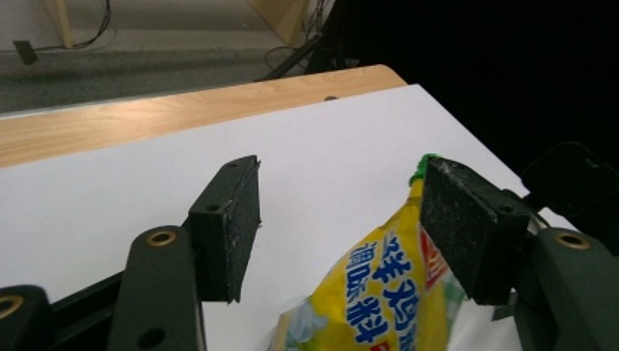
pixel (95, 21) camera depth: 151.7 centimeters
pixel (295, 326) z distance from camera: 20.2 centimeters
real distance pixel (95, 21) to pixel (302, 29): 117.2 centimeters
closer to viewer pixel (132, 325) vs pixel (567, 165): pixel (132, 325)
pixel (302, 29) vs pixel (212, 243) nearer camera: pixel (212, 243)
